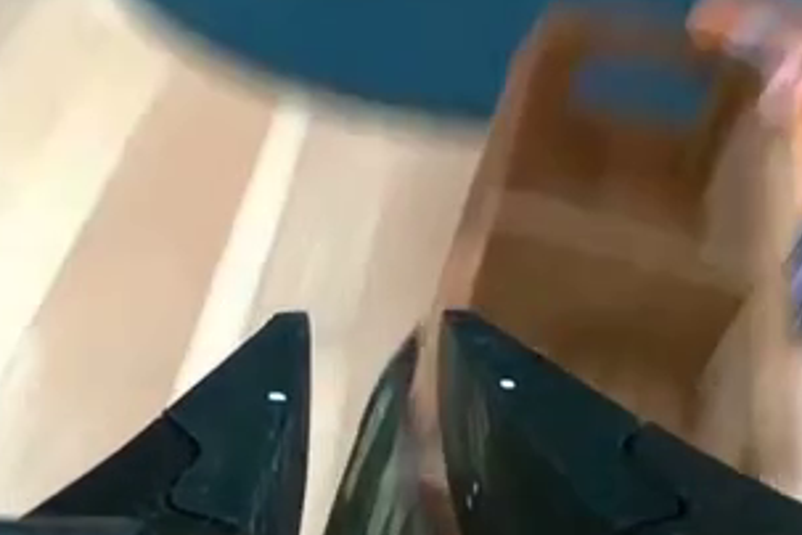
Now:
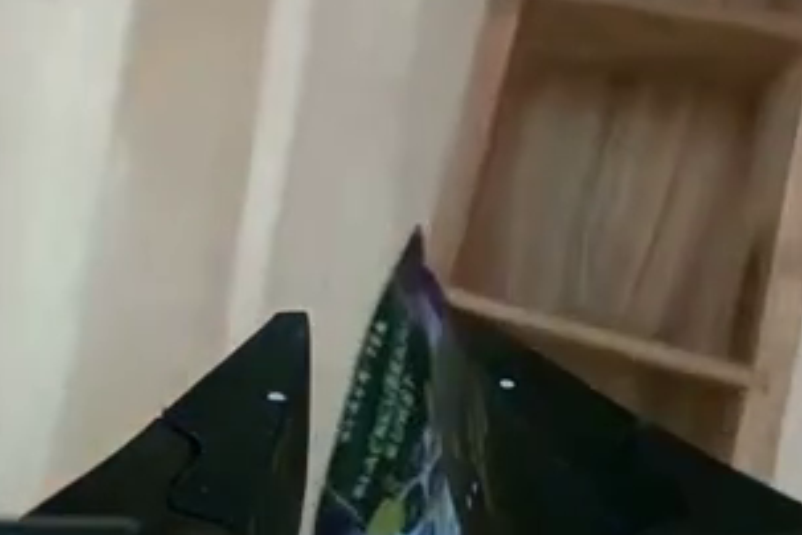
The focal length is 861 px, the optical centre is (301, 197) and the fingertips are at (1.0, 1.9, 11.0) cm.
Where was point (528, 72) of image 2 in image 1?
[489, 305]
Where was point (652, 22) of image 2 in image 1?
[601, 263]
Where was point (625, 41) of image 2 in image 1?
[576, 290]
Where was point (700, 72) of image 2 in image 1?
[640, 346]
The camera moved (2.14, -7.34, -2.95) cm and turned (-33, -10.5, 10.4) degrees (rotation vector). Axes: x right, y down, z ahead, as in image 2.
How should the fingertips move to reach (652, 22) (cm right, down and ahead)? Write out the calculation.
Same point in image 1: (601, 263)
Lens distortion: small
With the camera's turn undone = (601, 263) rotated by (33, 10.5, -10.4) degrees = (821, -387)
Parallax in y = -387 − 22 = -409 px
Pixels from centre = -387 − 197 = -584 px
Depth = (focal length × move down − pixels from centre × move ahead) / parallax = (861 × (-7.34) − (-584) × (-2.95)) / (-409) = (-6319.74 − 1722.8) / (-409) = -8042.54 / (-409) = 19.7 cm
Right of the camera = (x − centre x) × depth / focal length = (652 − 301) × 19.7 / 861 = 8.0 cm
Down from the camera = (y − centre y) × depth / focal length = (22 − 197) × 19.7 / 861 = -4.0 cm
Offset = (right, down, depth) − fingertips = (8.0, -4.0, 19.7) − (1.0, 1.9, 11.0) = (7.0, -5.9, 8.7) cm
Is that point where the fingertips would close? no
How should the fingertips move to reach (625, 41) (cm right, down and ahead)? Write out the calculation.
Same point in image 1: (576, 290)
Lens distortion: small
With the camera's turn undone = (576, 290) rotated by (33, 10.5, -10.4) degrees = (784, -339)
Parallax in y = -339 − 41 = -380 px
Pixels from centre = -339 − 197 = -536 px
Depth = (focal length × move down − pixels from centre × move ahead) / parallax = (861 × (-7.34) − (-536) × (-2.95)) / (-380) = (-6319.74 − 1581.2) / (-380) = -7900.94 / (-380) = 20.8 cm
Right of the camera = (x − centre x) × depth / focal length = (625 − 301) × 20.8 / 861 = 7.8 cm
Down from the camera = (y − centre y) × depth / focal length = (41 − 197) × 20.8 / 861 = -3.8 cm
Offset = (right, down, depth) − fingertips = (7.8, -3.8, 20.8) − (1.0, 1.9, 11.0) = (6.8, -5.7, 9.8) cm
Is that point where the fingertips would close? no
